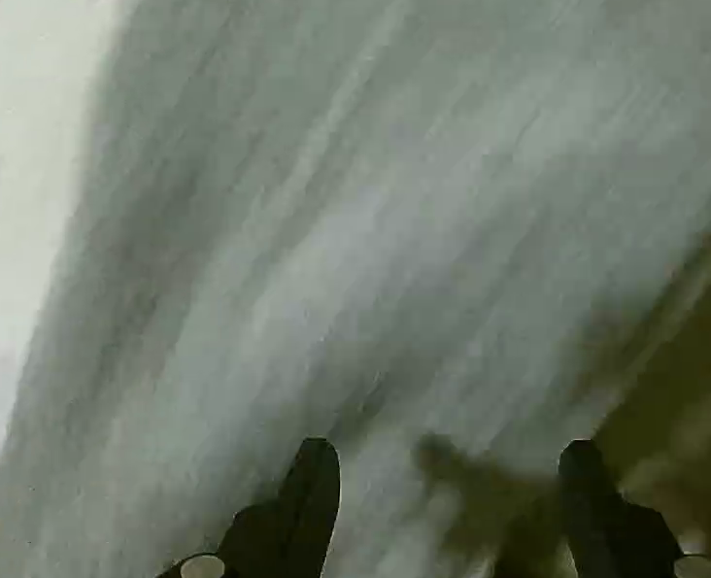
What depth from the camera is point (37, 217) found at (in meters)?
0.276

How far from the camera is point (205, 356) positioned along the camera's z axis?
24.8 cm

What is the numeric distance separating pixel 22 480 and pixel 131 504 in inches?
3.86

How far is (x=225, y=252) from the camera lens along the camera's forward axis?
0.775ft

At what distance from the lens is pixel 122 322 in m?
0.261

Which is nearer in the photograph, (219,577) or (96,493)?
(219,577)

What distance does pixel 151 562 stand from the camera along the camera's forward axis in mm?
279

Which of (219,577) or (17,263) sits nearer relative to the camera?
(219,577)

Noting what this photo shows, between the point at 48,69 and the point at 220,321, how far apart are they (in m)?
0.161

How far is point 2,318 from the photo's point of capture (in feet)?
0.975

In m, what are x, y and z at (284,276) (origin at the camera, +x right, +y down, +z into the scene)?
(-0.027, -0.005, 0.229)

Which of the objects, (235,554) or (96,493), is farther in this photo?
(96,493)

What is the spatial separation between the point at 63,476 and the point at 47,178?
6.29 inches

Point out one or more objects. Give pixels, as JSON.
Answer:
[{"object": "towel", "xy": [403, 80]}]

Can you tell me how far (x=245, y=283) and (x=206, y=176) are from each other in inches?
1.79

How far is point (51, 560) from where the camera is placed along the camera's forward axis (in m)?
0.319

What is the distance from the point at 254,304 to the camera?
0.235m

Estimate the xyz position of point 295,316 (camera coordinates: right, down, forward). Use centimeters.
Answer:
(-2.3, 1.0, 22.9)
